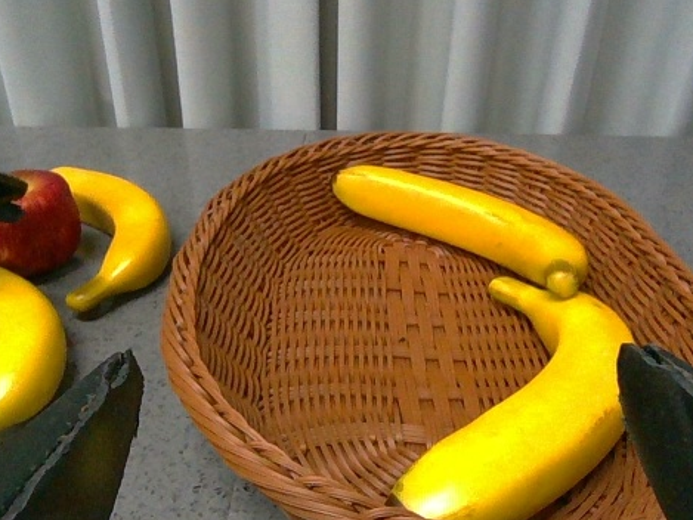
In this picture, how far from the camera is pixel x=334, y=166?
Around 41.3 centimetres.
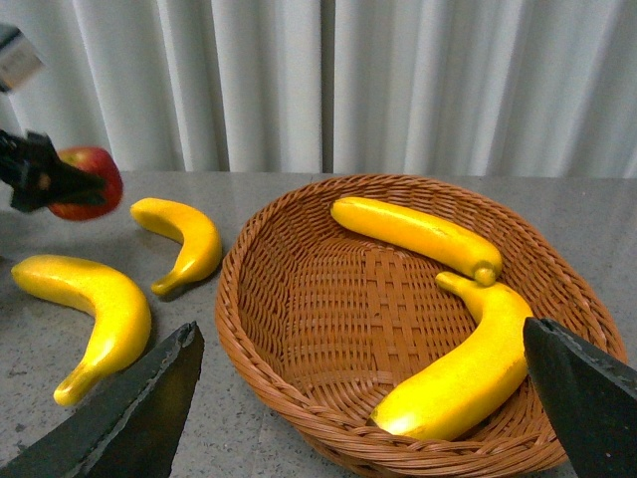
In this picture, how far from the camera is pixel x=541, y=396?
Around 9.3 centimetres.
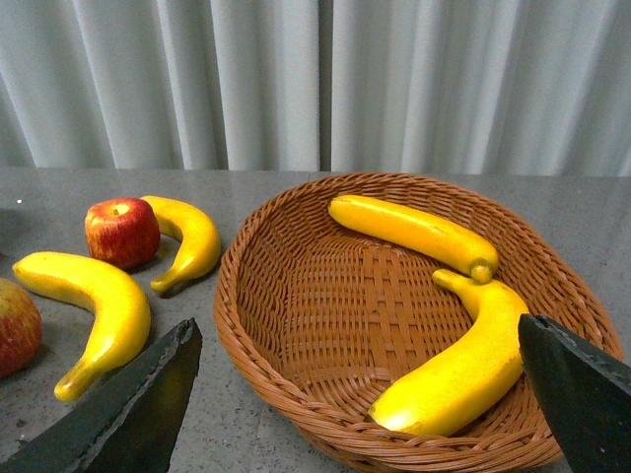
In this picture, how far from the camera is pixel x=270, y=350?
Around 27.4 centimetres.
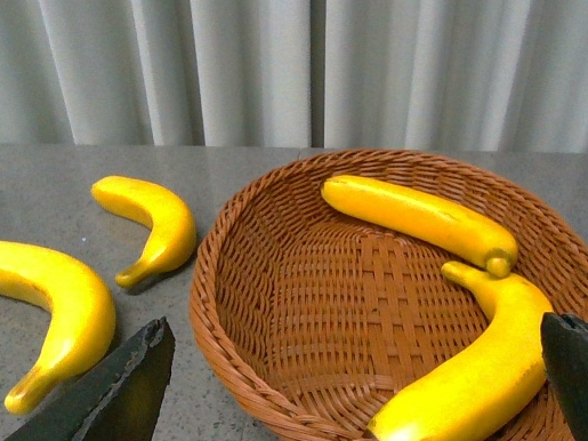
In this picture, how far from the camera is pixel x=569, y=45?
Around 58.5 centimetres.
